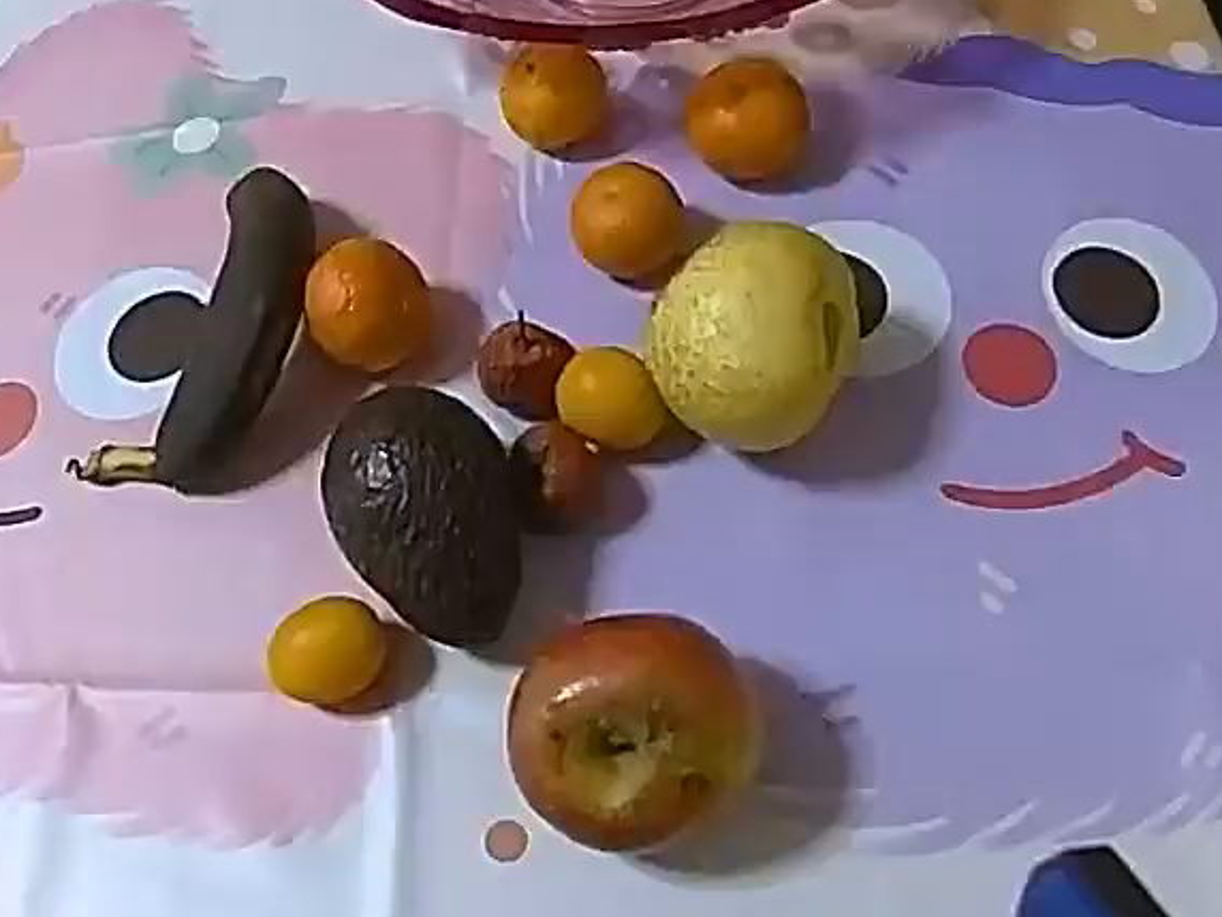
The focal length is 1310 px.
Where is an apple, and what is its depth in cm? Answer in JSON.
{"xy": [631, 729], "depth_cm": 32.5}
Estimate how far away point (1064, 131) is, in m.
0.457
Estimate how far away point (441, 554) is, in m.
0.376
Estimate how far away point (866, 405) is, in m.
0.415
